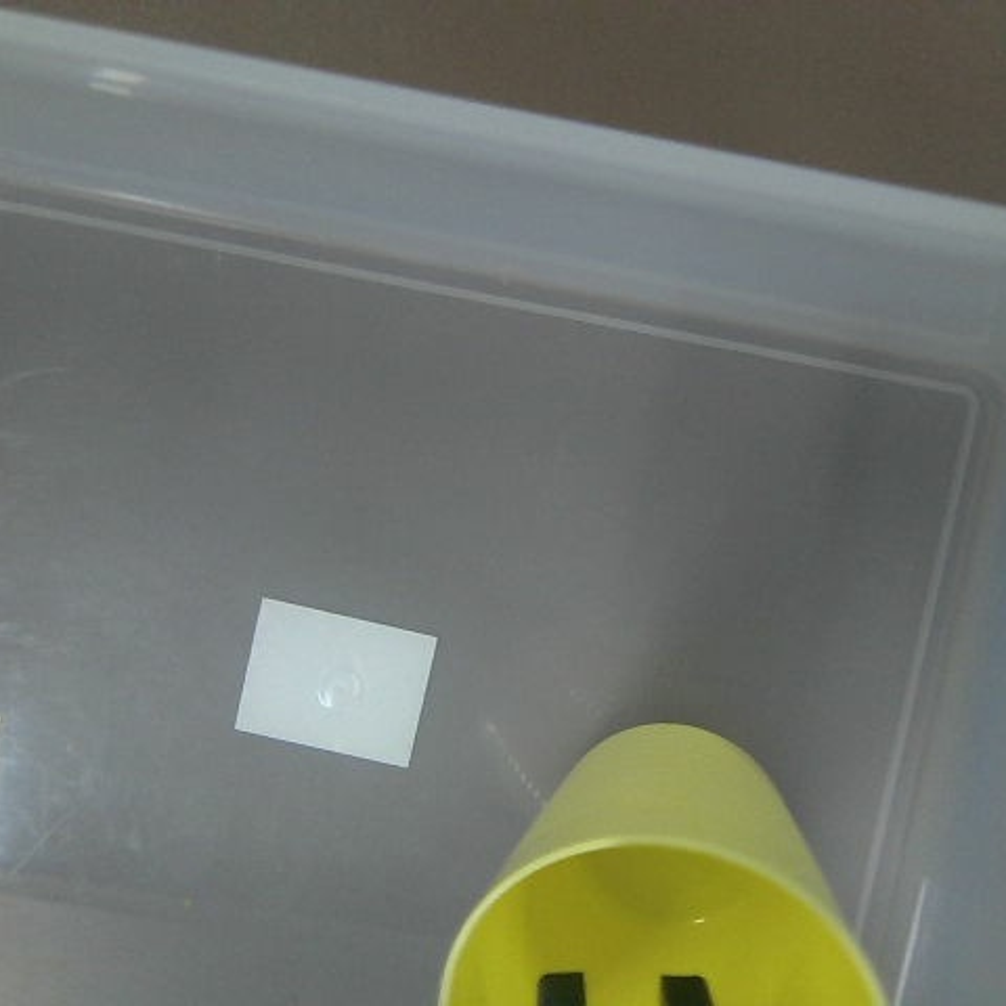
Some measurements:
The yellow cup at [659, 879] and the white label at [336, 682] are 94 millimeters apart.
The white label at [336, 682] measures 45 millimeters across.
